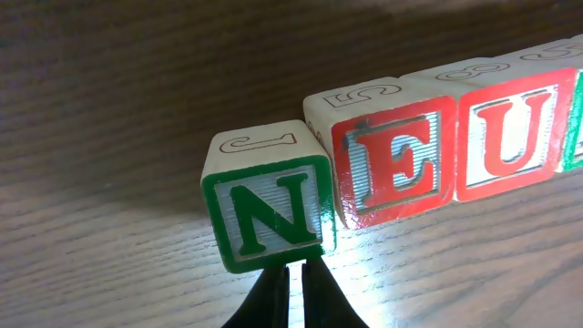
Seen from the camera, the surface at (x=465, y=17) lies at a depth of 0.089 m.
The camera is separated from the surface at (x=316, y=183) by 0.065 m.
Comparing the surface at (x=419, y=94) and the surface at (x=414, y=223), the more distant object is the surface at (x=414, y=223).
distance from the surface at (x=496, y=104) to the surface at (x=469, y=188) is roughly 0.022 m
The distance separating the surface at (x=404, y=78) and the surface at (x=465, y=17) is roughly 0.027 m.
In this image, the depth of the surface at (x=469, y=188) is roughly 0.076 m.
